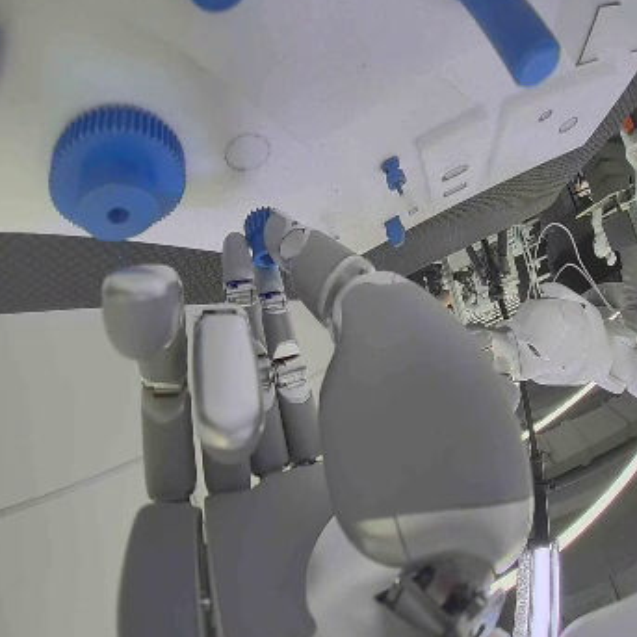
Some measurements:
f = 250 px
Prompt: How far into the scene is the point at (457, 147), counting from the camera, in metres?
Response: Somewhere near 0.158 metres.

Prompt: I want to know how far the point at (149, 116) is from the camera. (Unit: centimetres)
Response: 7.3 centimetres from the camera.

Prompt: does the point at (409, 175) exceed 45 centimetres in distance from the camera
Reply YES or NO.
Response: NO.

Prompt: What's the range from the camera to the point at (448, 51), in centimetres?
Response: The camera is 8.2 centimetres from the point at (448, 51).

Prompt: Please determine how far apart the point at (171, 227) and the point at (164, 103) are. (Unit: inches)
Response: It comes to 3.3 inches.

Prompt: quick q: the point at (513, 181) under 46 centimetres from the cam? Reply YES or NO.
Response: YES.

